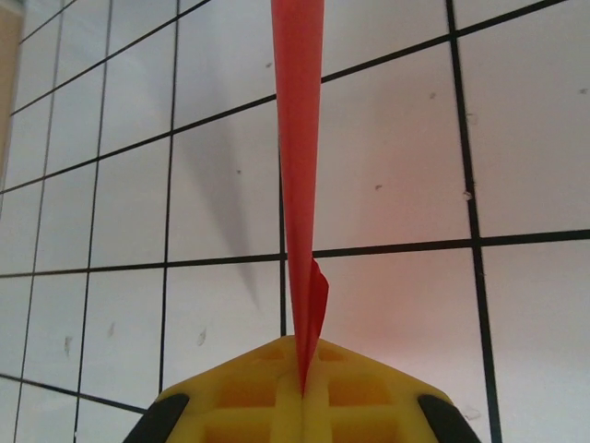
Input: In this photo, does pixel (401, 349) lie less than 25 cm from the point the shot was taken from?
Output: Yep.
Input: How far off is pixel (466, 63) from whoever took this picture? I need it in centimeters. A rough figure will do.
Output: 17 cm.
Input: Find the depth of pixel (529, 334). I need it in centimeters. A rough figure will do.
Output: 14 cm.
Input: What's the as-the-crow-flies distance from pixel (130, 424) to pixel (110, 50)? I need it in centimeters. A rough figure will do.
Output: 33 cm.
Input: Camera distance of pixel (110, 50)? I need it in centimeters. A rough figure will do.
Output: 35 cm.
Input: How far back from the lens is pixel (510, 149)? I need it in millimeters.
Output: 154 mm.
